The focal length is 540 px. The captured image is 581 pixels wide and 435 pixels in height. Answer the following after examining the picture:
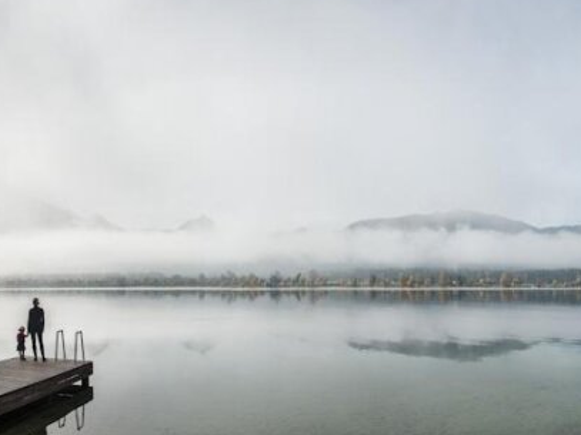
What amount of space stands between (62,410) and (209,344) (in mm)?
27137

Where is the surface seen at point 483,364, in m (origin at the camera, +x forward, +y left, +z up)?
(40.55, -14.60, -11.22)

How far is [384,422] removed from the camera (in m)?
23.5

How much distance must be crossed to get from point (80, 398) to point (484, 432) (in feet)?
67.1

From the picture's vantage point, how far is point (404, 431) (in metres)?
22.2

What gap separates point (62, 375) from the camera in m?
27.8

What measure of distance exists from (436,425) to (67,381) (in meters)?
19.2

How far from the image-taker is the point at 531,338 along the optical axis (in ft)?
192

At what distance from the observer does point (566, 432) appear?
22308mm

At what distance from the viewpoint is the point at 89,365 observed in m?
30.5

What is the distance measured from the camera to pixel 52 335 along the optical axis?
59748 millimetres

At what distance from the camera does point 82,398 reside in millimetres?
28375

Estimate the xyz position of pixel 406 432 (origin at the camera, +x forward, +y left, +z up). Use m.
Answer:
(21.98, -4.79, -8.98)

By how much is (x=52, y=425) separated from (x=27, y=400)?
206 centimetres

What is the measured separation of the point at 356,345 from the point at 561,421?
92.7 feet

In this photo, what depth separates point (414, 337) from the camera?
59.8 metres

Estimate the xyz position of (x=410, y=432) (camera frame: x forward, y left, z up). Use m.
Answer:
(22.00, -4.98, -8.99)
